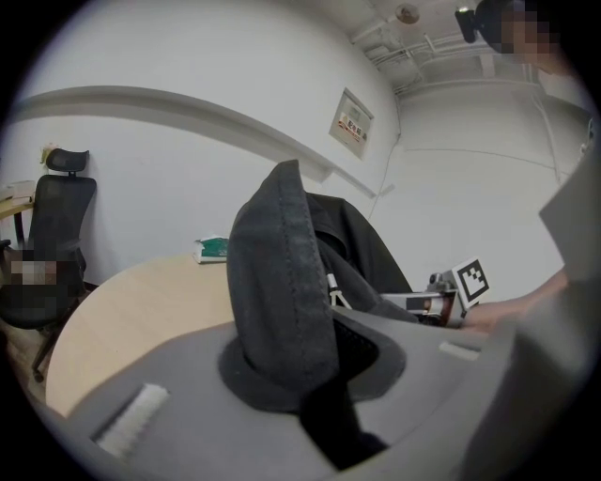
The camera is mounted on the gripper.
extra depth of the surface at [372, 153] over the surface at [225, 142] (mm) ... 478
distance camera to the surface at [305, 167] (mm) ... 1089
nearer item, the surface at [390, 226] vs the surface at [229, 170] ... surface at [229, 170]
